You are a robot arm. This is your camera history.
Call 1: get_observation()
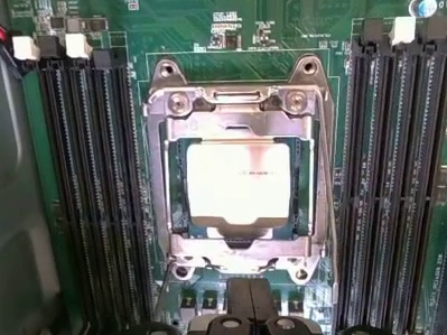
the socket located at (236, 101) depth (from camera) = 174 millimetres
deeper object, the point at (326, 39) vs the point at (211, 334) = The point at (326, 39)
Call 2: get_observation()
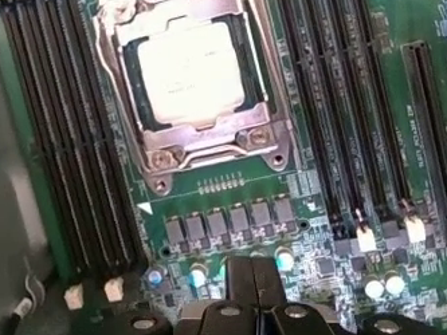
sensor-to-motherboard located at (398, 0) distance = 223 millimetres
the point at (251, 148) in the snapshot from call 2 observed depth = 236 millimetres
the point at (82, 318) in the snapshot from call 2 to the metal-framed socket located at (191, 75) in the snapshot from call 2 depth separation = 37 millimetres
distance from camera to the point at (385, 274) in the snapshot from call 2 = 246 millimetres
